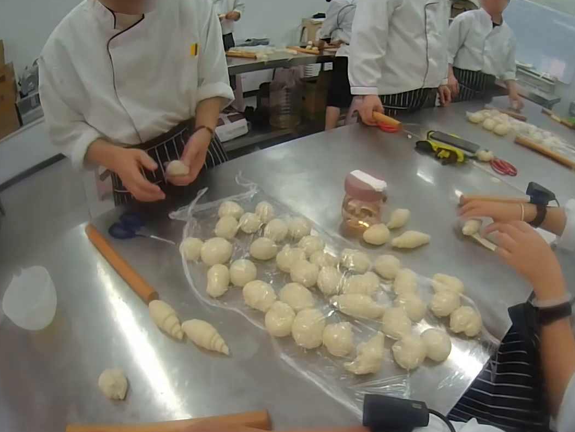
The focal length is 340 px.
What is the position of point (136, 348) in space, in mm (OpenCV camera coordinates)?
(-238, 192, 445)

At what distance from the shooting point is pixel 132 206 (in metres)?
0.77

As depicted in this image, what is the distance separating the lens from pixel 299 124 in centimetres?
259.6

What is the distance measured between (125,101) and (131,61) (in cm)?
8.9

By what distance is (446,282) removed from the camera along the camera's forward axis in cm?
52.3

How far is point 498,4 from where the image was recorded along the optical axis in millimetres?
1312

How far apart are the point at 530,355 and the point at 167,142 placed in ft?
3.03

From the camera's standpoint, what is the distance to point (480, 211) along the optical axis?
2.109 ft

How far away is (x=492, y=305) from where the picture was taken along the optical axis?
0.50 m

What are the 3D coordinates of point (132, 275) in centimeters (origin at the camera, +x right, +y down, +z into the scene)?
(-28.5, 10.0, 55.6)

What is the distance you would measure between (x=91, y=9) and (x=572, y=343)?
1.07m

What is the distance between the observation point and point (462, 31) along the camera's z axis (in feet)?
5.01

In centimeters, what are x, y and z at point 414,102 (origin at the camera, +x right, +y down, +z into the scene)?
(50.0, -47.5, 124.3)

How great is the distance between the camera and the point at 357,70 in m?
1.11

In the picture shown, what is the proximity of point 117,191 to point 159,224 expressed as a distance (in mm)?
215

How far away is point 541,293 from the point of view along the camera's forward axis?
0.39 metres

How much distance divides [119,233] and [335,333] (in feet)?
1.66

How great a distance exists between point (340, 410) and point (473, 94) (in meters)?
2.04
